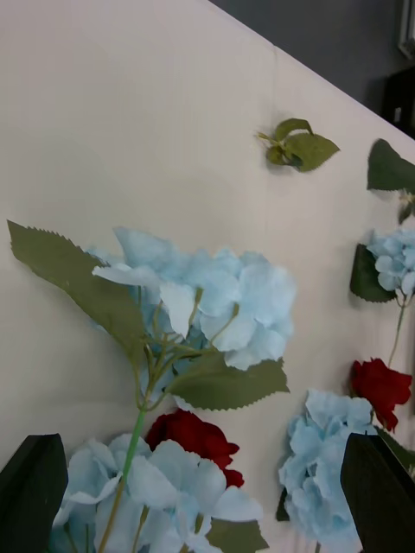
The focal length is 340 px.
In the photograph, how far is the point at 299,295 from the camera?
0.420 meters

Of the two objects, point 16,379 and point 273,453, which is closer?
point 16,379

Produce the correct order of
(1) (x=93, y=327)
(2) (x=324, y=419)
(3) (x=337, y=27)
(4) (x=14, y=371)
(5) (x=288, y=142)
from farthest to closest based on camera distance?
(3) (x=337, y=27) → (2) (x=324, y=419) → (5) (x=288, y=142) → (1) (x=93, y=327) → (4) (x=14, y=371)

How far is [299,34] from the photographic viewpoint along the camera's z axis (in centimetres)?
151.3

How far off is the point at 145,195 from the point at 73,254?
8.6 cm

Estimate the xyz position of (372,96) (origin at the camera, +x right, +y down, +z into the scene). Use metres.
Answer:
(0.952, -1.034, 1.918)

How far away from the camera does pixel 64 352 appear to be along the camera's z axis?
25.2 cm

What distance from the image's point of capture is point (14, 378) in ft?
0.763

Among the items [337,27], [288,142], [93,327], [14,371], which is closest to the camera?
[14,371]

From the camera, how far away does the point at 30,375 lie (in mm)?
238

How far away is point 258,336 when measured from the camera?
22.0cm

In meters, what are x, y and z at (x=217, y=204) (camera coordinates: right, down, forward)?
(0.012, -0.071, 0.332)

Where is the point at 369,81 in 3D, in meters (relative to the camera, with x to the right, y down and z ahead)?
(0.924, -1.102, 1.890)

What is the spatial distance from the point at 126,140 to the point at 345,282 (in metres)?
0.358

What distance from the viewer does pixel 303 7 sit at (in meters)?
1.515

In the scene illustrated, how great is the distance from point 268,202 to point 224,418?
238 mm

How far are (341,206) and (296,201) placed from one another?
98 millimetres

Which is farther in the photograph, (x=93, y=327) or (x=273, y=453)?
(x=273, y=453)

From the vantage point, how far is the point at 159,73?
284 millimetres

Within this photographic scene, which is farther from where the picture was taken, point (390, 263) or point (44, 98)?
point (390, 263)

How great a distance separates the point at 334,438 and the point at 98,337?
0.300 meters

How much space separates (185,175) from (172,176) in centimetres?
1.4

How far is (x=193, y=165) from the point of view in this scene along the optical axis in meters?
0.311
